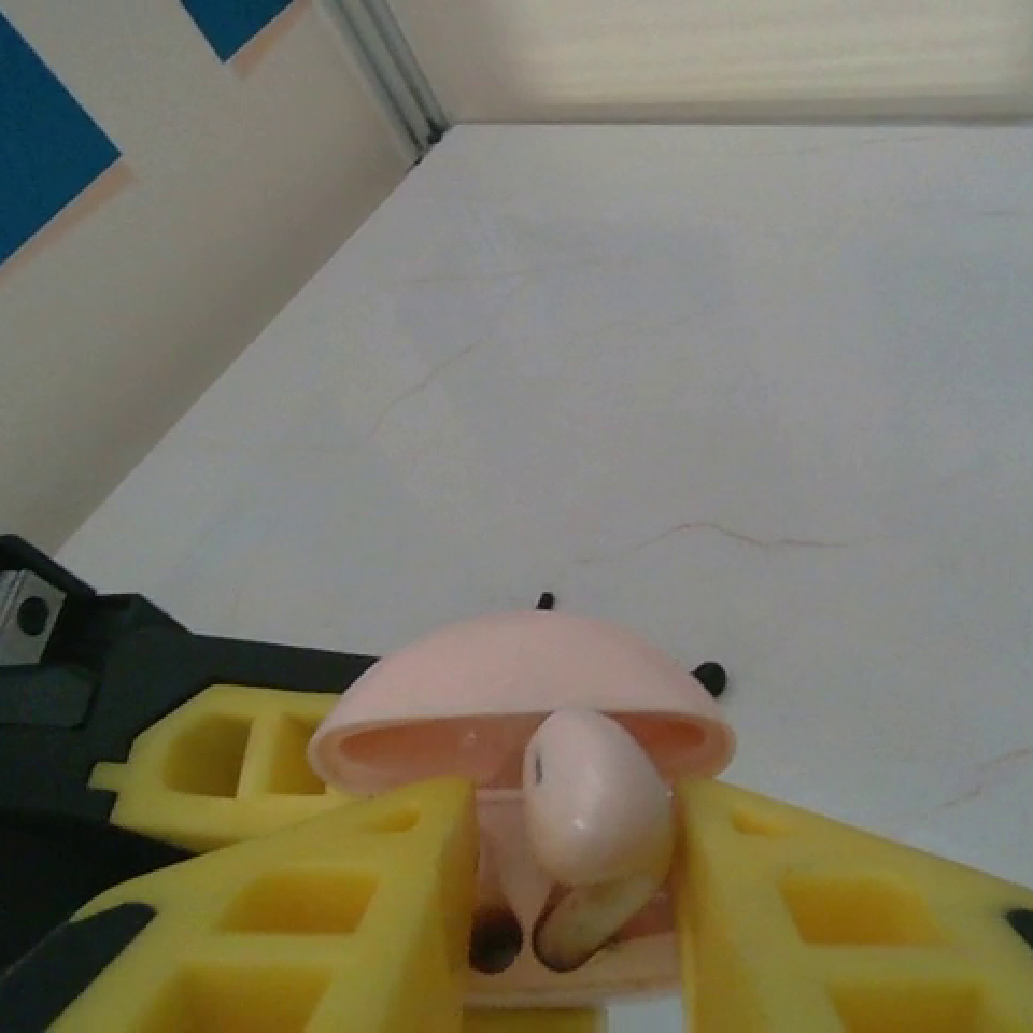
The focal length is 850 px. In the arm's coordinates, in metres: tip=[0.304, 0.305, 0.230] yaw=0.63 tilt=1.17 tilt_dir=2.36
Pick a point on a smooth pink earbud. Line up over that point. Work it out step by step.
Smooth pink earbud: at (588, 803)
Going straight down, the gripper lands at: (573, 819)
Gap right in the picture ~ 0.008 m
Gap up in the picture ~ -0.004 m
Picture right, in the arm's axes = (cos(yaw), sin(yaw)) = (cos(0.63), sin(0.63)) = (0.808, 0.589)
Picture up, in the arm's axes = (-sin(yaw), cos(yaw)) = (-0.589, 0.808)
Move = gap right * picture right + gap up * picture up = 0.008 * (0.808, 0.589) + (-0.004) * (-0.589, 0.808) = (0.009, 0.001) m
Goal = tip + move = (0.304, 0.305) + (0.009, 0.001) = (0.313, 0.306) m
Distance to move = sqrt(0.009**2 + 0.001**2) = 0.009 m
Lined up before the move (within 0.02 m)? 0.009 < 0.02, so yes
